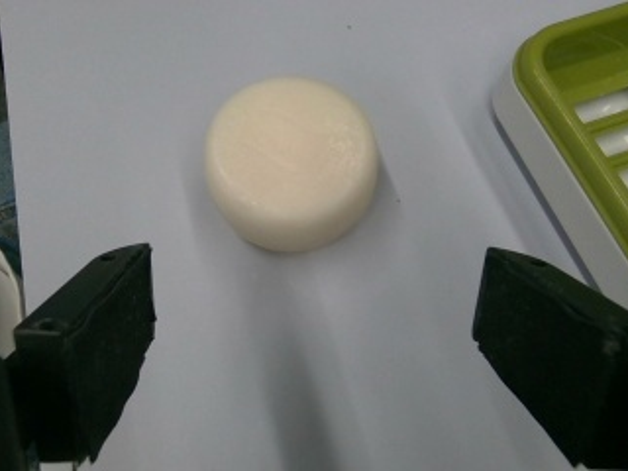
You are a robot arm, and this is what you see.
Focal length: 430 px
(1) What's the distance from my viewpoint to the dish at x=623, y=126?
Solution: around 185 millimeters
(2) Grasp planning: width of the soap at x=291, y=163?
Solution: around 61 millimeters
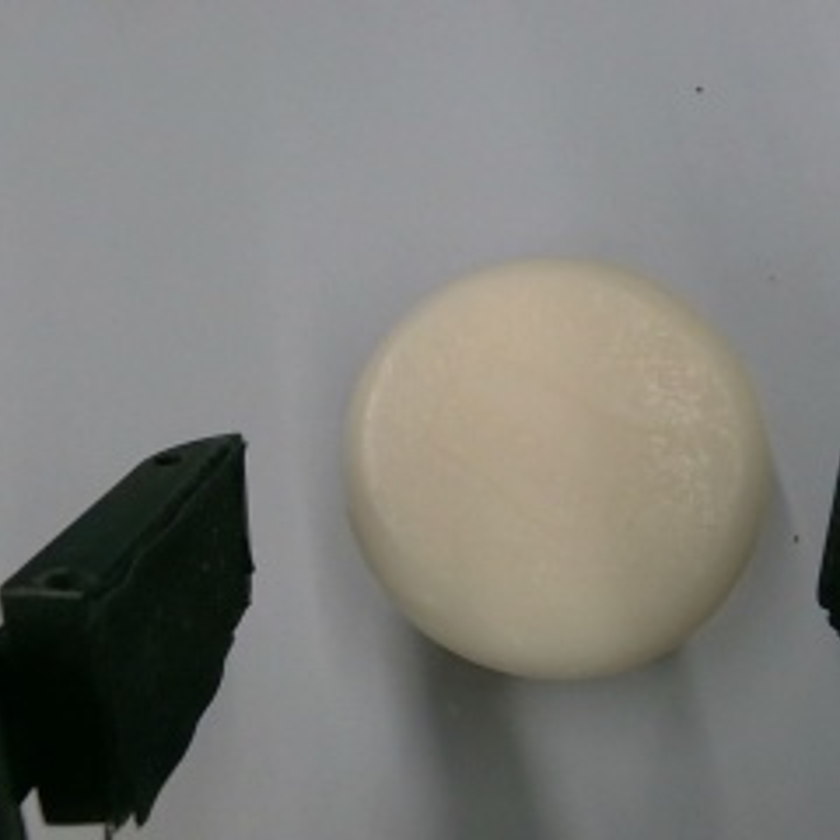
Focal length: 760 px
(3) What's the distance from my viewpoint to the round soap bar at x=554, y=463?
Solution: around 109 millimeters
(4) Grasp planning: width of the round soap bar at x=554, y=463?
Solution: around 62 millimeters
